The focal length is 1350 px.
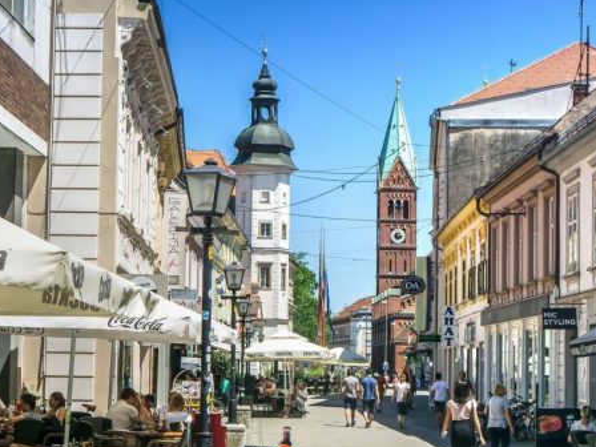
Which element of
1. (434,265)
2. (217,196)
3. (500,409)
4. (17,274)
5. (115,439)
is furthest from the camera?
(434,265)

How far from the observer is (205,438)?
45.3ft

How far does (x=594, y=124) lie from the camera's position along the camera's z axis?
29.7 metres

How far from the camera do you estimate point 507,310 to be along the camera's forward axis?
40.2 meters

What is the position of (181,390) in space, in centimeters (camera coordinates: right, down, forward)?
(-322, 462, 3712)

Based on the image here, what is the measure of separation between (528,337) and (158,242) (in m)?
13.7

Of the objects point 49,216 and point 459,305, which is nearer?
point 49,216

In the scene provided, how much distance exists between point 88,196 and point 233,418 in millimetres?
6102

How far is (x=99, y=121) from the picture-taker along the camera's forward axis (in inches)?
1109

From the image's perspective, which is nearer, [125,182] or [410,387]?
[125,182]

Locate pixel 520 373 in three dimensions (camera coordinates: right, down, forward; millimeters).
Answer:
(6550, 4403, 39590)

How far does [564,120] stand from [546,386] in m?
8.32

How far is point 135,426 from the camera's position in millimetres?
19662

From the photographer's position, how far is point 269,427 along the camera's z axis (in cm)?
3888

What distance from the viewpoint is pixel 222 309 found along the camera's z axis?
236 feet

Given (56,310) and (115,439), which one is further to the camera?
(115,439)

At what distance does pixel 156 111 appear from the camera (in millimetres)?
38293

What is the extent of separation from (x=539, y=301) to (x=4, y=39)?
20.0 metres

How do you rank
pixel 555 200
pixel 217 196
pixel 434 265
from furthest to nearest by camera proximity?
pixel 434 265 → pixel 555 200 → pixel 217 196

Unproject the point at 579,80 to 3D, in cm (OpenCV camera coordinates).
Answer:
(991, -503, 4767)

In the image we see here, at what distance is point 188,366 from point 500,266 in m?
11.6

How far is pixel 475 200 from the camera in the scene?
47313 millimetres

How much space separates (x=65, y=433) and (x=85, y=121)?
13.6 m
